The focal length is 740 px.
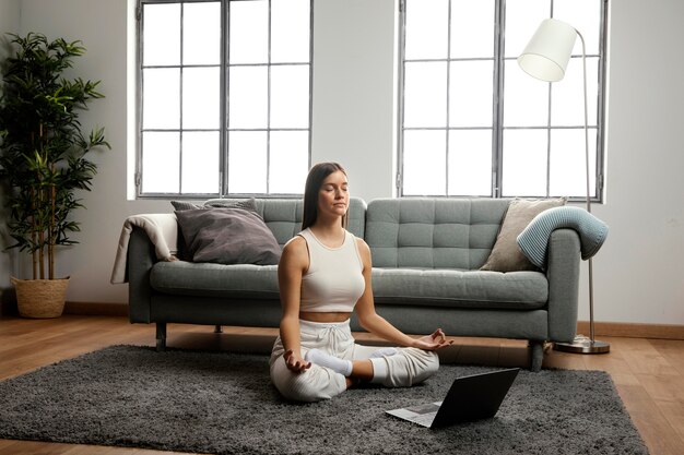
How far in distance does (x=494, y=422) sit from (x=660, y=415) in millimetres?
716

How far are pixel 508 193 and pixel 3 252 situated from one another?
363cm

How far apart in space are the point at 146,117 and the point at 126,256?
2035mm

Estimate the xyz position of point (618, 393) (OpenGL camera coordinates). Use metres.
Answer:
(1.15, -0.69, -3.09)

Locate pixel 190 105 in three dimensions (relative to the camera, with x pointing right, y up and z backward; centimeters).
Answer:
(-112, 90, -549)

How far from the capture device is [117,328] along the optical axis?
4715mm

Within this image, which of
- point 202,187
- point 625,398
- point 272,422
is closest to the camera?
point 272,422

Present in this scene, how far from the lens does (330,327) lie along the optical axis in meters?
2.81

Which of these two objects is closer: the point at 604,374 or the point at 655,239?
the point at 604,374

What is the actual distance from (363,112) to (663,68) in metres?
1.91

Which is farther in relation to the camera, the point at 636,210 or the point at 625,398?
the point at 636,210

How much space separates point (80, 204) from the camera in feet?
17.8

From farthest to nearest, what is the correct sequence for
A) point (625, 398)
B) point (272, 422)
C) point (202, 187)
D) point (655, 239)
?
point (202, 187) > point (655, 239) > point (625, 398) > point (272, 422)

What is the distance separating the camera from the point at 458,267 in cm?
409

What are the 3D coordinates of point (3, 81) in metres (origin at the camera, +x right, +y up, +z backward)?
(-2.43, 1.05, -5.34)

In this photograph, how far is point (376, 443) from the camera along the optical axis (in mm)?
2197

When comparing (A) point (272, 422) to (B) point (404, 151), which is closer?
(A) point (272, 422)

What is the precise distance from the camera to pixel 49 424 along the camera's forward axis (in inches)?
93.7

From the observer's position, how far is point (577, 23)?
16.0 feet

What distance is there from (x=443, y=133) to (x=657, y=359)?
6.69ft

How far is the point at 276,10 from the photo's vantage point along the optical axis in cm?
533

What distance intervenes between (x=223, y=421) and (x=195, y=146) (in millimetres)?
3369

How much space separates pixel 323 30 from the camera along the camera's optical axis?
507cm
